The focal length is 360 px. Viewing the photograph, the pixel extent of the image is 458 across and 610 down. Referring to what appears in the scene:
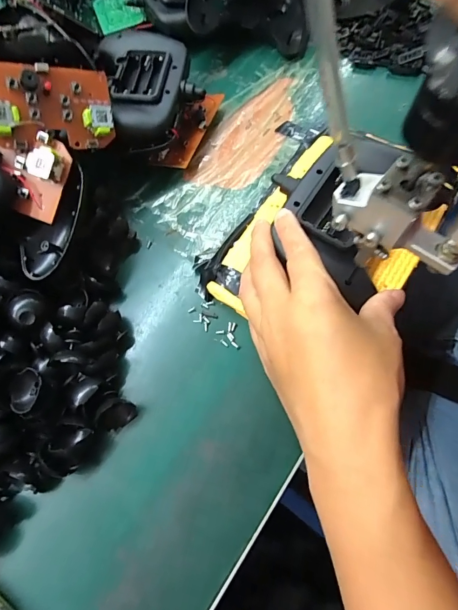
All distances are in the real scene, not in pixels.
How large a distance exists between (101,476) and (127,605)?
0.238 ft

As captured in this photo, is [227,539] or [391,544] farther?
[227,539]

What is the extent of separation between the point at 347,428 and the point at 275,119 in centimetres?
29.3

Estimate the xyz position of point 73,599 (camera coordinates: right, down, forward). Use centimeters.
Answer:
(-9.5, 17.8, 22.6)

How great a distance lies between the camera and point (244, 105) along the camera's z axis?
14.03 inches

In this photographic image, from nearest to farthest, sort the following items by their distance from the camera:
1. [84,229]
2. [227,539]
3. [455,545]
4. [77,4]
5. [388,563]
[388,563] < [227,539] < [84,229] < [455,545] < [77,4]

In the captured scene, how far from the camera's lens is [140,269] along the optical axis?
11.90 inches

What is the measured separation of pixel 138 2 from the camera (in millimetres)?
375

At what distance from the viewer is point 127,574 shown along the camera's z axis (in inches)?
8.90

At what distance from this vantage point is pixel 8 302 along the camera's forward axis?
259 mm

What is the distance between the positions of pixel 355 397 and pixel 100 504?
183 mm

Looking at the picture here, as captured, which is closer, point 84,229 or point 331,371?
point 331,371

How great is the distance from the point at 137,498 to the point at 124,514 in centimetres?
1.2

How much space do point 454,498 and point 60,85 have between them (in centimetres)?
47.2

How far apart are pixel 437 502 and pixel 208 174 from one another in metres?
0.373

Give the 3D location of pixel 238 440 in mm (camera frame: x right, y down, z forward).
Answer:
(6, 87, 241)

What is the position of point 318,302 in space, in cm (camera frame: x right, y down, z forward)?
(4.5, -0.2, 18.8)

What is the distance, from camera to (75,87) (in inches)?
10.24

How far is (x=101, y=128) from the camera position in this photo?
267mm

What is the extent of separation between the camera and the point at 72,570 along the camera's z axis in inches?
9.13

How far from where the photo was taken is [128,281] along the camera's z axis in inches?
11.81

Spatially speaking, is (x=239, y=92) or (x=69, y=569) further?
(x=239, y=92)

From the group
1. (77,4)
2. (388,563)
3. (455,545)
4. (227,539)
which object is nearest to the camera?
(388,563)
